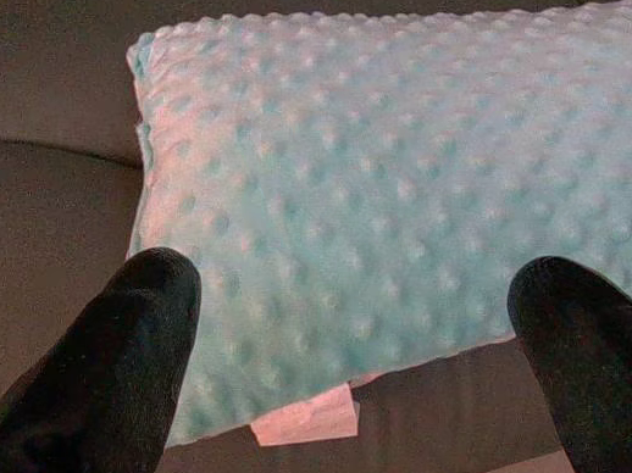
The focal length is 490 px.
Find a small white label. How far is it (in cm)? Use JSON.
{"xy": [308, 416], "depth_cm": 21.1}
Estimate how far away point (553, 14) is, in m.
0.30
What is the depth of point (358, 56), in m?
0.25
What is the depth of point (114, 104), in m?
0.33
